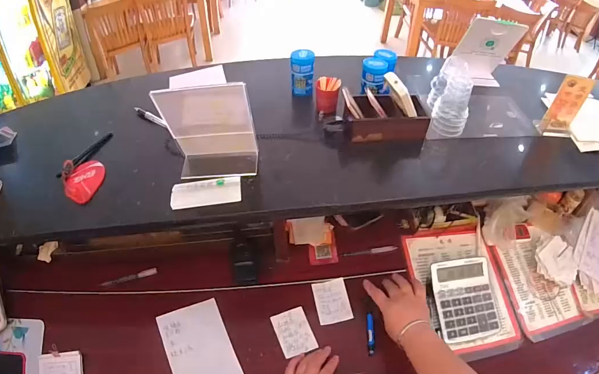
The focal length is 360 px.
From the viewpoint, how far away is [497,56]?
2.401ft

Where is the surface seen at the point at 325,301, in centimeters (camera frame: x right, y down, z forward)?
(4.7, 22.0, 65.7)

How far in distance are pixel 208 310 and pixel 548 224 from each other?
82.7cm

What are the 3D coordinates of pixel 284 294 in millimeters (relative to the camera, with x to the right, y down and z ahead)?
(-33, 209, 669)

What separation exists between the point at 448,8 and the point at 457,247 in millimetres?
2131

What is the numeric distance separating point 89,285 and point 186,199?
0.41 m

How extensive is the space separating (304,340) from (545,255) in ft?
1.86

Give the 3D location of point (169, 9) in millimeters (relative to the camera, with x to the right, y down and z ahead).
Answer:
(-1029, -1347, 2334)

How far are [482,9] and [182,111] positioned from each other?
2408mm

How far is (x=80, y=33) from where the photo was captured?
2.30 metres

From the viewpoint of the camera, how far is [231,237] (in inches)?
28.48

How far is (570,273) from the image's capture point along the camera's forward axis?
593 mm

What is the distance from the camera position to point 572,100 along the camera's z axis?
1.914 ft

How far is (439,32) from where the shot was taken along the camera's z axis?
2.48 meters

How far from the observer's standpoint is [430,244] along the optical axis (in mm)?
732

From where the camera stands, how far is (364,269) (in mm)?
697

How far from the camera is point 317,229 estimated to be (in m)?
0.77

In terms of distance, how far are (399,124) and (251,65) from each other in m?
0.40
